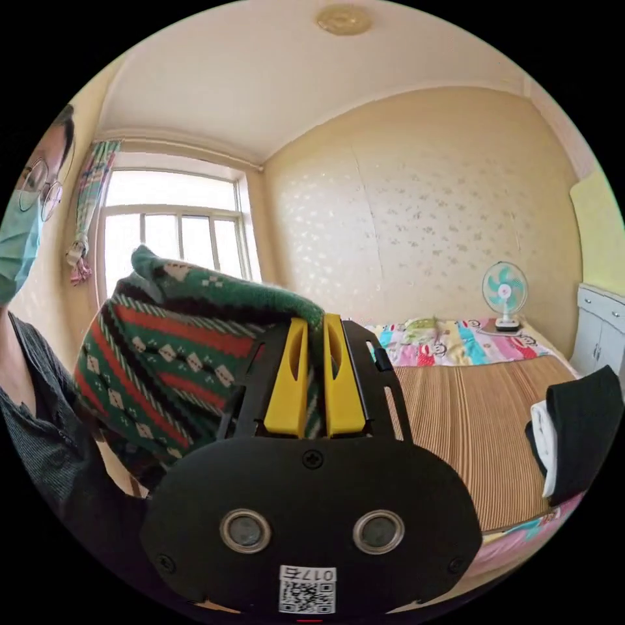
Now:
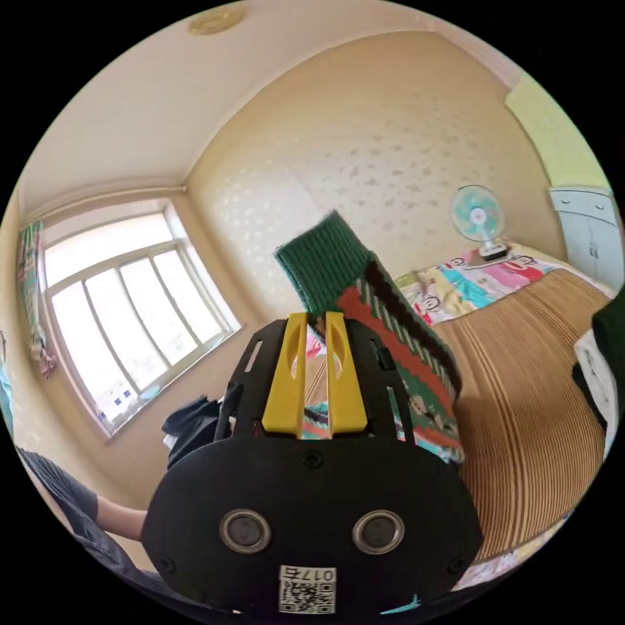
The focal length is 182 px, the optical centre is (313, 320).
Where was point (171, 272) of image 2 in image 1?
[225, 240]
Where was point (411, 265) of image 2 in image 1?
[434, 313]
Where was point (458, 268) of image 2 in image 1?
[472, 329]
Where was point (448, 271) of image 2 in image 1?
[463, 328]
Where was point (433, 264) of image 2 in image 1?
[453, 318]
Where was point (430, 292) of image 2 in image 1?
[441, 340]
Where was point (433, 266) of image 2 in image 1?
[453, 320]
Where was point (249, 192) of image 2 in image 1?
[320, 197]
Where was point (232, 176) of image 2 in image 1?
[309, 177]
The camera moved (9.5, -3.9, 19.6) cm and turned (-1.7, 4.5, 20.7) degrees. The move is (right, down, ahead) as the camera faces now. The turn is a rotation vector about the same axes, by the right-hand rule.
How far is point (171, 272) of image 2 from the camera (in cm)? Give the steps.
In image 1: (225, 240)
Lens distortion: too large to triangulate
Estimated depth ≈ 175.1 cm
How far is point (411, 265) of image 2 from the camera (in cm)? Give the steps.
In image 1: (434, 313)
Lens distortion: too large to triangulate
Estimated depth ≈ 130.6 cm
